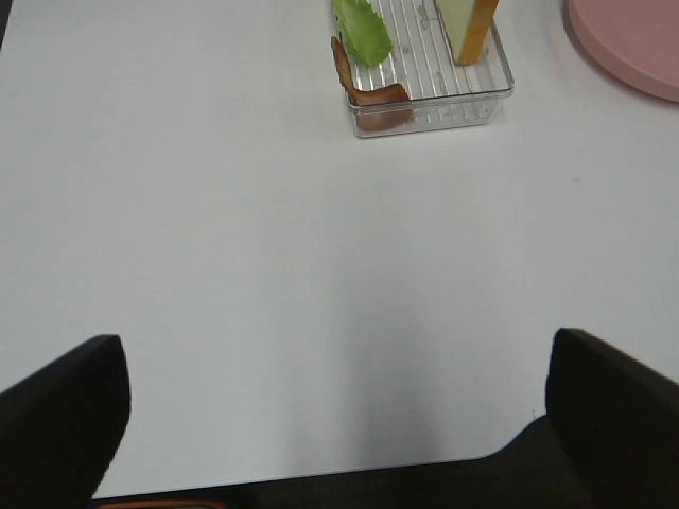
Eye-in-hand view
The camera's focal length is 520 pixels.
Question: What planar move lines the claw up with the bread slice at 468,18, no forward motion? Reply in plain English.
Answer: Adjust 113mm right and 82mm up.

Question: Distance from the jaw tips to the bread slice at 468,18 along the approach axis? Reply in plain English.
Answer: Something like 363mm.

